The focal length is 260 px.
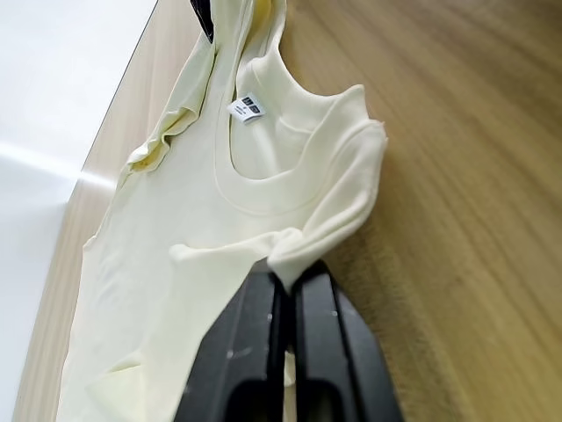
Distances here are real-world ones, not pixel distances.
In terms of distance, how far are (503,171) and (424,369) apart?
0.213 feet

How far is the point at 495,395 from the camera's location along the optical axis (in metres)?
0.070

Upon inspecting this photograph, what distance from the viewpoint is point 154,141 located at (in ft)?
0.981

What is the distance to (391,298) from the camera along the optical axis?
94 millimetres

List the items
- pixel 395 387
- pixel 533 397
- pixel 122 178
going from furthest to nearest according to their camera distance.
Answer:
1. pixel 122 178
2. pixel 395 387
3. pixel 533 397

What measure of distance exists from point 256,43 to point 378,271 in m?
0.209

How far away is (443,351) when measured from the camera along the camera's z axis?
8.0 centimetres

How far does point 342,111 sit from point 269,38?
141 mm

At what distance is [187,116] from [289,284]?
0.868ft

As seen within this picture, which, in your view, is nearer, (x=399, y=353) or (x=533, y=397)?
(x=533, y=397)

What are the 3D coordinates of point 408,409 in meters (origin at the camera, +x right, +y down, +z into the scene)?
(0.039, 0.056, 0.084)

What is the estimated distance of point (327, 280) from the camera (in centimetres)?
7.1

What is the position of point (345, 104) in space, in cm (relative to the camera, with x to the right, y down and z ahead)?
(2.4, -5.1, 10.8)

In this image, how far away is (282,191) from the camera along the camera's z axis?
132 mm

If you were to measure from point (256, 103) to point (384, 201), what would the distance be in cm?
11.8

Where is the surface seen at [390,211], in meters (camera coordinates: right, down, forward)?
(0.040, -0.007, 0.102)

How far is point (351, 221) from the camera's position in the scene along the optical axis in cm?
8.2

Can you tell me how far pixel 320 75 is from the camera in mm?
157

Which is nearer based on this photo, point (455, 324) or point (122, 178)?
point (455, 324)

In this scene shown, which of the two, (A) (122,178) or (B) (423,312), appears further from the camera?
(A) (122,178)

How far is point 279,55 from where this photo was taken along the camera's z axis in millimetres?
174

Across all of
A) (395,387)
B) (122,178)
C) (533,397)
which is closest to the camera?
(533,397)

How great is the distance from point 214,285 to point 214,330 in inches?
3.43
